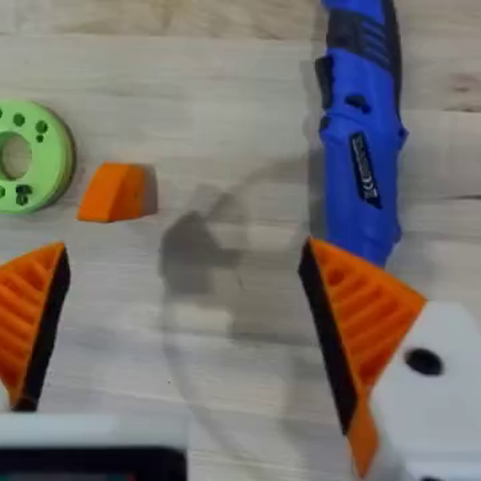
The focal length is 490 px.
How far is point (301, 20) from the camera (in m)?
0.350
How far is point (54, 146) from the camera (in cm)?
36.4
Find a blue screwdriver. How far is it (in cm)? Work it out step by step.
Location: (361, 127)
Edge pixels: (320, 134), (405, 129)
Span in the image = √((405 - 320)² + (134 - 129)²) = 85 px
Real span ≈ 5.3 cm
Depth = focal length × real span / span in the image = 490 × 5.3 / 85 = 30.6 cm
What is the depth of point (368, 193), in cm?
30.9
